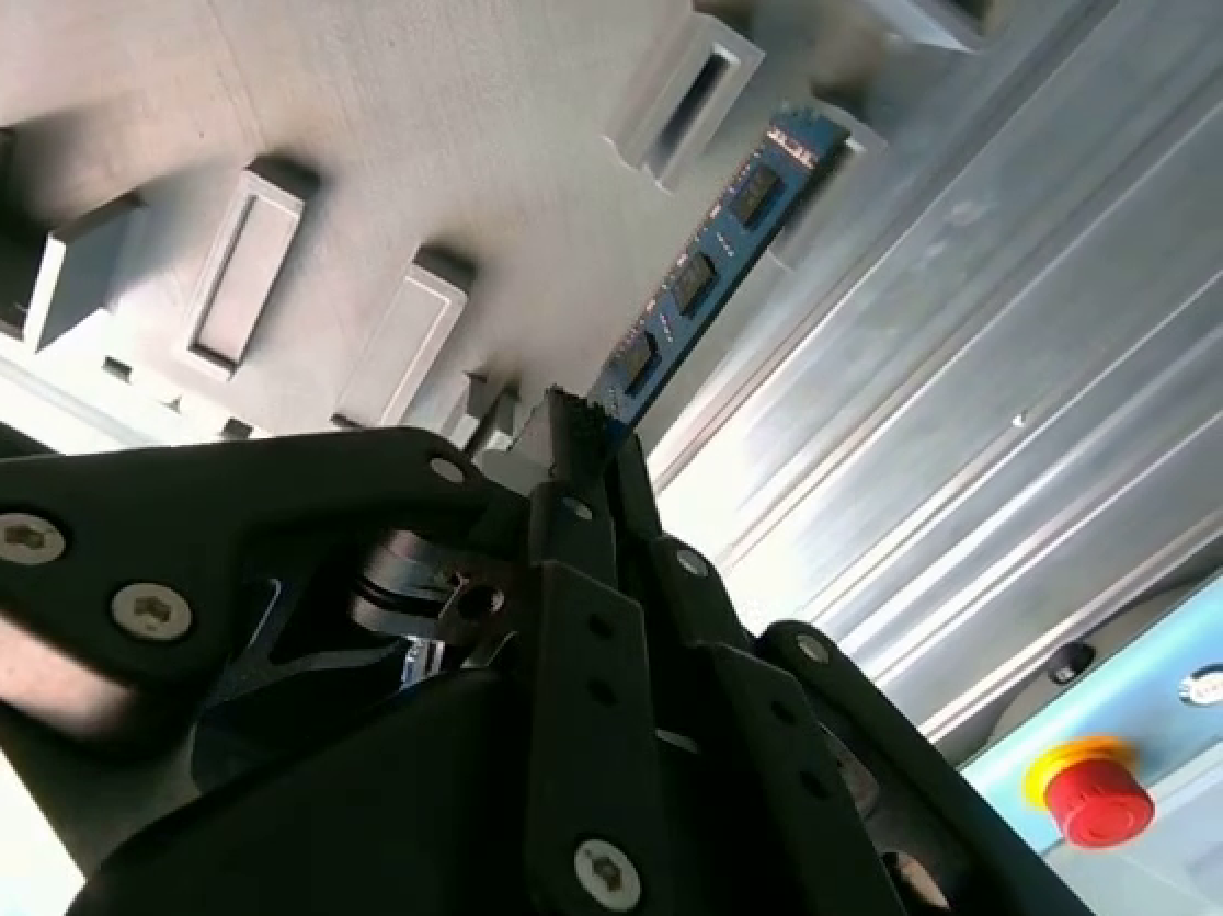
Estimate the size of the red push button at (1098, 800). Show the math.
True span ≈ 2.7 cm
Opposite edges: (1077, 763), (1121, 841)
Span in pixels = √((1121 - 1077)² + (841 - 763)²) = 90 px
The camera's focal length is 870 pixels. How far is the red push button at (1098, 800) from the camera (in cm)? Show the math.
Distance from the camera = focal length · true span / span in pixels = 870 · 2.7 / 90 = 26.1 cm
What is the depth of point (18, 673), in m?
0.071
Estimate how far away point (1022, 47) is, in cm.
20.9
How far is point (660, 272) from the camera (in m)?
0.236
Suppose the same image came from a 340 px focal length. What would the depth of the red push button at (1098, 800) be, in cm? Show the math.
Distance from the camera = focal length · true span / span in pixels = 340 · 2.7 / 90 = 10.2 cm
